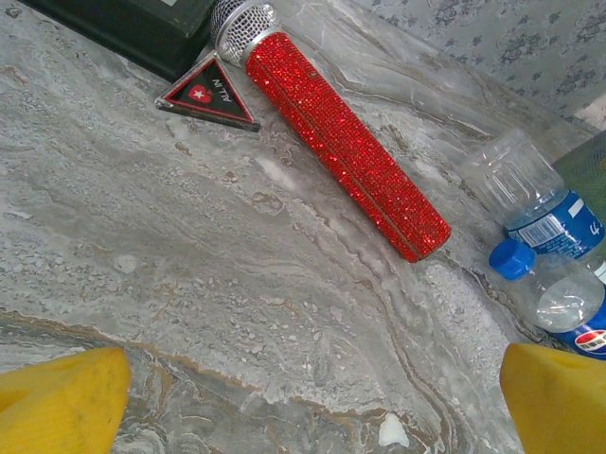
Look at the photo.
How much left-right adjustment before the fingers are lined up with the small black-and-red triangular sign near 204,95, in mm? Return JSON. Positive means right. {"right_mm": -73}
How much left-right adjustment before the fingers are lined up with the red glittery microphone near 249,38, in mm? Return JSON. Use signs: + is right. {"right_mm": -43}
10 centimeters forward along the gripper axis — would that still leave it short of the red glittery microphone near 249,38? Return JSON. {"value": true}
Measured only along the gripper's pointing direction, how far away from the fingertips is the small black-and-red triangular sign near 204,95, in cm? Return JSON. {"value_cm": 19.4}
